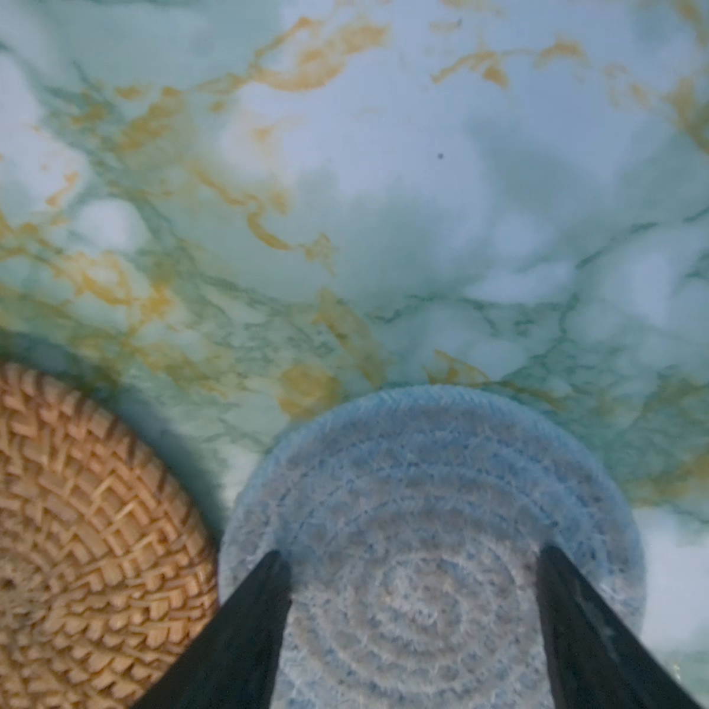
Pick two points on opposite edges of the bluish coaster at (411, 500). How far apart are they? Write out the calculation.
Real size ≈ 10.1 cm
Edges: (221, 547), (640, 547)
Size in the image = 640 - 221 = 419 px
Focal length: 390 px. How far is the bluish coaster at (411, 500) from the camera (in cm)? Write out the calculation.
Distance from the camera = focal length × real size / size in the image = 390 × 10.1 / 419 = 9.4 cm
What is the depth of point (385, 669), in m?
0.102
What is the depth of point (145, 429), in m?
0.095
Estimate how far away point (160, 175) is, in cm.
8.3
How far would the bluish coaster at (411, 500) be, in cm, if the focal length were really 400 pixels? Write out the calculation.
Distance from the camera = focal length × real size / size in the image = 400 × 10.1 / 419 = 9.6 cm
